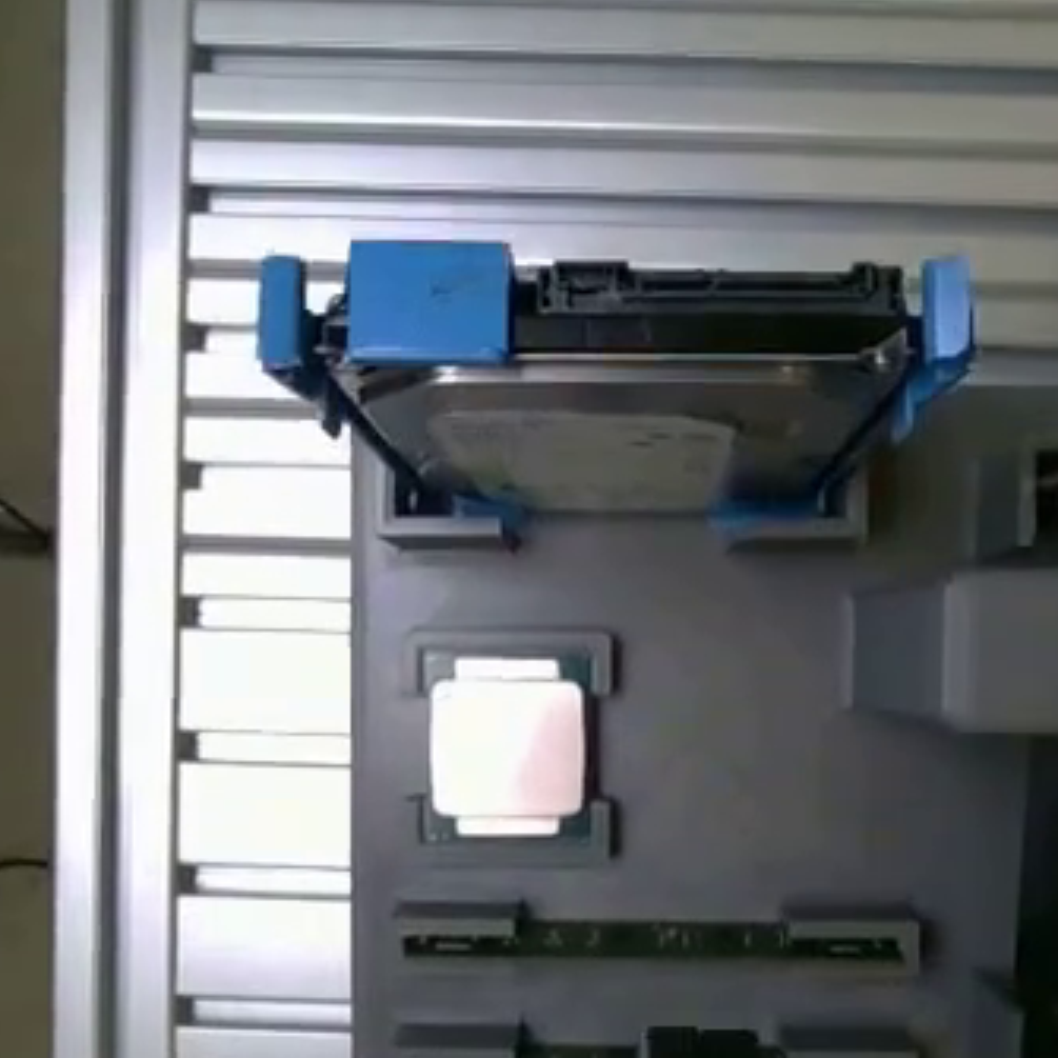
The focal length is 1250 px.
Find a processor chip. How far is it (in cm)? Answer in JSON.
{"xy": [513, 740], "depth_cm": 34.4}
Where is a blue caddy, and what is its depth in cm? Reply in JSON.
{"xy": [620, 367], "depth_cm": 20.9}
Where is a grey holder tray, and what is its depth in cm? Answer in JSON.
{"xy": [699, 762], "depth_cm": 35.7}
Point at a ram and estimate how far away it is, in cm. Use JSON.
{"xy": [652, 933], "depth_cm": 35.6}
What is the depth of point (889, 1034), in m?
0.353
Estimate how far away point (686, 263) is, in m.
0.361
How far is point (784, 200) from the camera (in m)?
0.360
